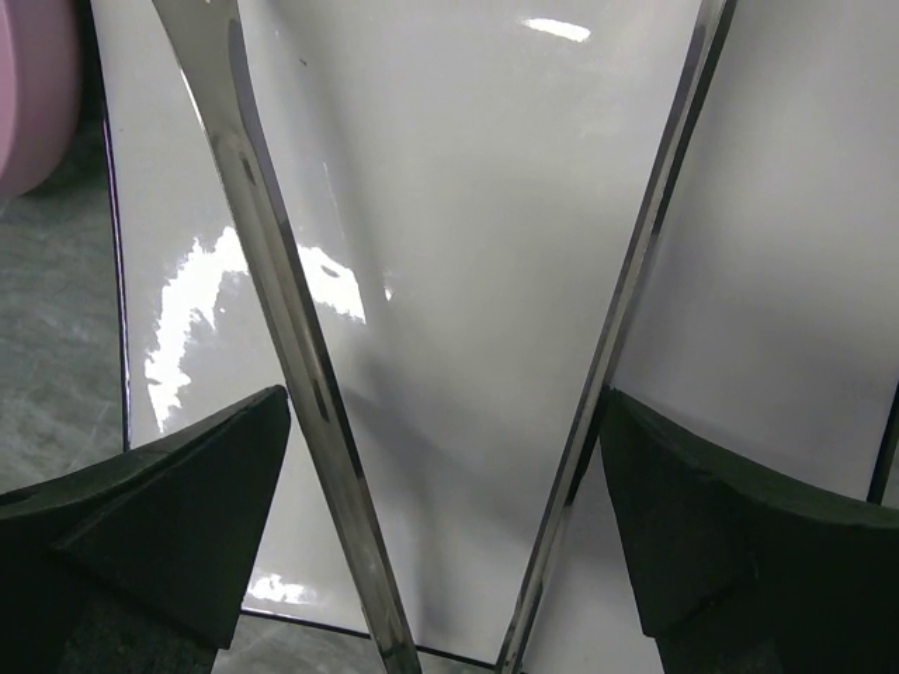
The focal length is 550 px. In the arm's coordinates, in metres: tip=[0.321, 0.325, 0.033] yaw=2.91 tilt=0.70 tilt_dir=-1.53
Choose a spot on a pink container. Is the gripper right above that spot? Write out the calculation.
Pink container: at (38, 28)
Where the gripper would land: (447, 394)
Offset right in the image ≈ -0.099 m
Offset up in the image ≈ 0.096 m
Image right, in the arm's axes = (cos(yaw), sin(yaw)) = (cos(2.91), sin(2.91)) = (-0.973, 0.230)
Image up, in the arm's axes = (-sin(yaw), cos(yaw)) = (-0.230, -0.973)
Move = offset right · image right + offset up · image up = -0.099 · (-0.973, 0.230) + 0.096 · (-0.230, -0.973) = (0.074, -0.116) m
New position = tip + move = (0.321, 0.325) + (0.074, -0.116) = (0.395, 0.209) m
Distance to move = √(0.074² + (-0.116)²) = 0.138 m
Lined up (within 0.02 m)? 0.138 ≥ 0.02, so no
